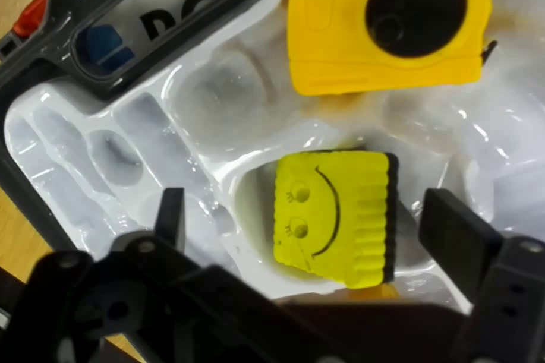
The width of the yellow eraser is 49 millimetres.
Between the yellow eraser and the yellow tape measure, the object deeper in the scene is the yellow eraser.
